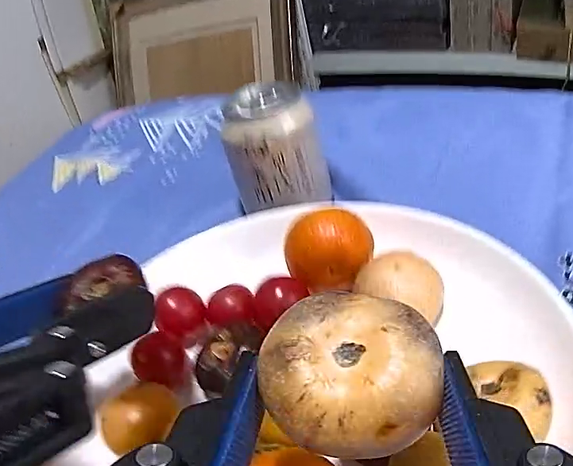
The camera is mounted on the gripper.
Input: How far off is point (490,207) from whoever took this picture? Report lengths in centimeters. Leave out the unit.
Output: 30.4
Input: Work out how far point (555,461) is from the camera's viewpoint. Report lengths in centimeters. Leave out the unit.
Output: 6.7
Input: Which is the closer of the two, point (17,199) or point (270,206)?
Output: point (270,206)
